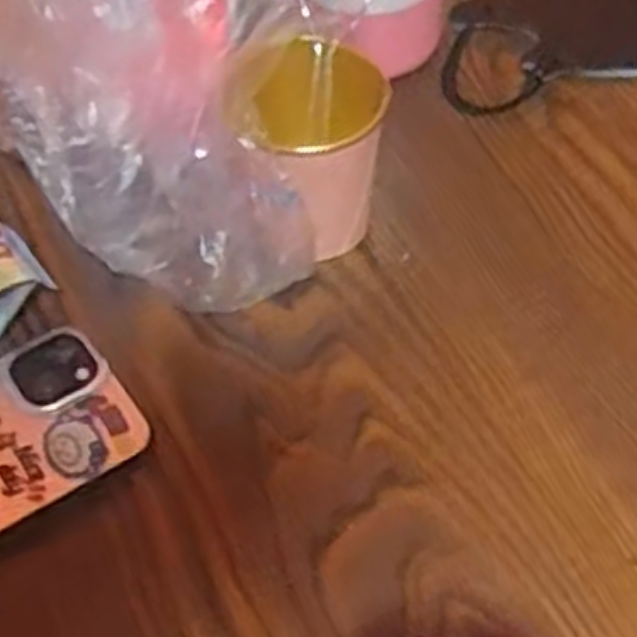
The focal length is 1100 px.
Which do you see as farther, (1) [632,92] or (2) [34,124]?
(1) [632,92]

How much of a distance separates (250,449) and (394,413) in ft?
0.197

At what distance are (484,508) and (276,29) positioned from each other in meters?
0.223

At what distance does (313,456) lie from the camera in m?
0.432

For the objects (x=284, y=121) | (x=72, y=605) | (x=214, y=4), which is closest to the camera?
(x=72, y=605)

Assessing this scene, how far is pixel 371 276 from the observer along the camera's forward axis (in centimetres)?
49.5

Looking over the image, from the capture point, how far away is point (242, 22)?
50.0 cm

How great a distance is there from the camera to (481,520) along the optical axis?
40.9 centimetres

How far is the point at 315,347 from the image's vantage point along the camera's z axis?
470 millimetres

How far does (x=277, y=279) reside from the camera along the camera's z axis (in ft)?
1.554

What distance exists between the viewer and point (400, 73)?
55.8cm

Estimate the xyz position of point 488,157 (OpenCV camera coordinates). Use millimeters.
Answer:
(83, -78, 534)

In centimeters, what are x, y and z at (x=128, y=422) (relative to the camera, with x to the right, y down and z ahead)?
(-7.5, 4.1, 44.0)

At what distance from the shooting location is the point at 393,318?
0.478m

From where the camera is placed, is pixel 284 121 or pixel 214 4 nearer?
pixel 284 121

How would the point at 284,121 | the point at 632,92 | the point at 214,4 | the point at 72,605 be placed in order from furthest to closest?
the point at 632,92
the point at 214,4
the point at 284,121
the point at 72,605

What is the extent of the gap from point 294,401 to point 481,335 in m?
0.087

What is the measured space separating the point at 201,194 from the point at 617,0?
0.247 meters

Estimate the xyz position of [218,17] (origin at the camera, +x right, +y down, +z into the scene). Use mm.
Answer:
(-44, -134, 502)

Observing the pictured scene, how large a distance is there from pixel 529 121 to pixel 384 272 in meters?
0.121

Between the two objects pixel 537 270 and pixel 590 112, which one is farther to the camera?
pixel 590 112

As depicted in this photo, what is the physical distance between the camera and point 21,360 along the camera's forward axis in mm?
461

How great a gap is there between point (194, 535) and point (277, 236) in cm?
12.8
